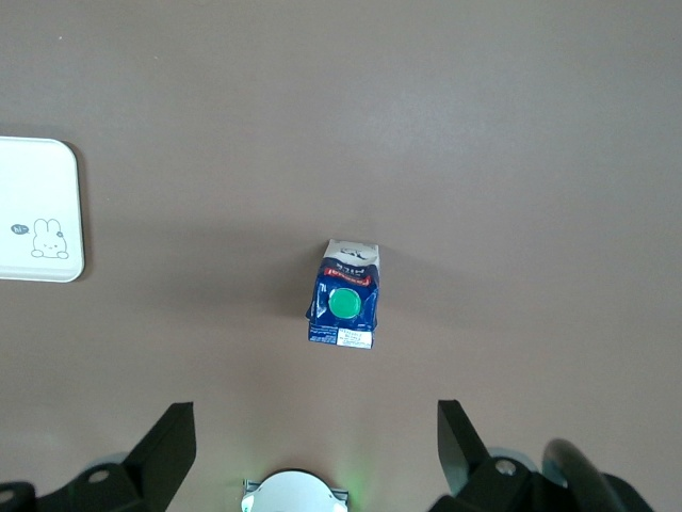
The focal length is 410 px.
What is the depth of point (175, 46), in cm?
58.3
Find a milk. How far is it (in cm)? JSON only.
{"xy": [343, 303], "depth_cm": 44.5}
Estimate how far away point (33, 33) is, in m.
0.586
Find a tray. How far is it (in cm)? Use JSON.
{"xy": [31, 212], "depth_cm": 63.8}
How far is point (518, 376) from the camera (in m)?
0.674
